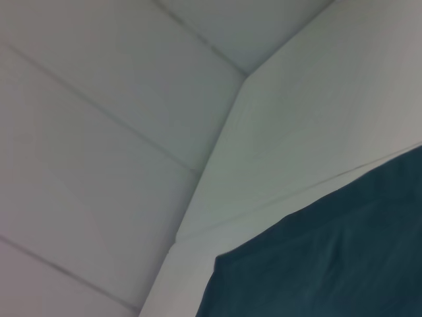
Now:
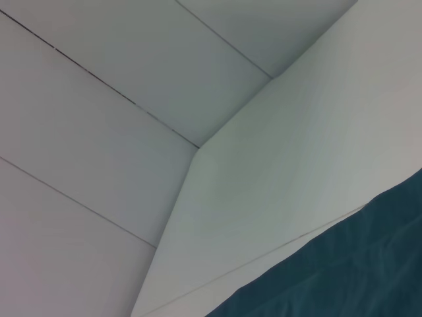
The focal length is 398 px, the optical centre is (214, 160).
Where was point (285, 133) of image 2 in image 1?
[346, 60]
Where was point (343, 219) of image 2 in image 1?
[408, 151]
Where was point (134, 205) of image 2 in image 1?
[181, 131]
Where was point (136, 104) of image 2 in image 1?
[185, 27]
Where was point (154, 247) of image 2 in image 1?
[198, 174]
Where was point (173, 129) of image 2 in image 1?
[222, 55]
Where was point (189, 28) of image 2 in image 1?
out of view
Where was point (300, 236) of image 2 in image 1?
[357, 167]
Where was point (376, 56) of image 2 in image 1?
out of view
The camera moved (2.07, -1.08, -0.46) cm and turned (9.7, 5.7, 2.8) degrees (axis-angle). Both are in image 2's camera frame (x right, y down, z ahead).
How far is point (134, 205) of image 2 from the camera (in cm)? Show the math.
Same point in image 1: (181, 131)
Lens distortion: small
Corrected for the turn = (181, 131) rotated by (-9.7, -5.7, -2.8) degrees = (141, 201)
Disparity in x = 141 - 134 = 7 px, too small to triangulate
Estimated depth ~ 111.0 cm
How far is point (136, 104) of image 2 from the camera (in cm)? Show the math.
Same point in image 1: (185, 27)
Lens distortion: small
Corrected for the turn = (185, 27) rotated by (-9.7, -5.7, -2.8) degrees = (142, 100)
Disparity in x = 142 - 136 = 6 px, too small to triangulate
Estimated depth ~ 124.6 cm
